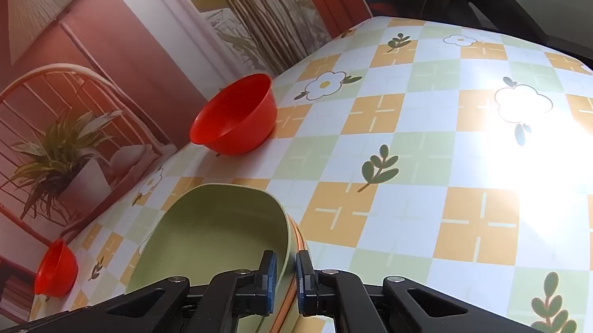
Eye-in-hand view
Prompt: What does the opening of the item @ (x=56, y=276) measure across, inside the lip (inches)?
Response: 4.1

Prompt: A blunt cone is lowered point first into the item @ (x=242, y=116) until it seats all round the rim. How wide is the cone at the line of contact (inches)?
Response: 4.2

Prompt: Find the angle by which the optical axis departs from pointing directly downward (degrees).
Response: 51

